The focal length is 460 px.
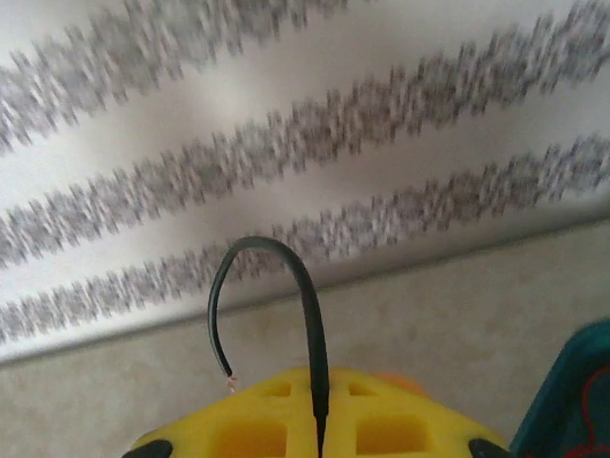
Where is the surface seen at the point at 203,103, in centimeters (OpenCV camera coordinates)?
(-9.2, -11.5, 41.5)

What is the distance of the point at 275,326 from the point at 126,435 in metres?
0.216

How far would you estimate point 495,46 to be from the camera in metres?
0.367

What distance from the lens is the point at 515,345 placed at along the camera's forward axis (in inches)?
16.81

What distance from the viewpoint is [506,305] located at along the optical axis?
457 millimetres

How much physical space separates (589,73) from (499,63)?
80 mm

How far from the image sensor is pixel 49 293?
0.624 meters

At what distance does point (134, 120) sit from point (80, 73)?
2.35 inches

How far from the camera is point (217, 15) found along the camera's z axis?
360mm

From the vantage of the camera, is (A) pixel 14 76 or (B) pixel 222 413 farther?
(A) pixel 14 76

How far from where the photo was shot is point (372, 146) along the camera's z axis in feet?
1.444

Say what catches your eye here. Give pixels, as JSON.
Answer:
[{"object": "red wire", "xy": [589, 452]}]

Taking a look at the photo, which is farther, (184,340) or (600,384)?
(184,340)

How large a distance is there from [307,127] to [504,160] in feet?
0.647

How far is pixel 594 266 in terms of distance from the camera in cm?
44.6

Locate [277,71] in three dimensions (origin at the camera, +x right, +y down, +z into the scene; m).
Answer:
(-0.023, -0.136, 0.390)

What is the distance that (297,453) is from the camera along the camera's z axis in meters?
0.061
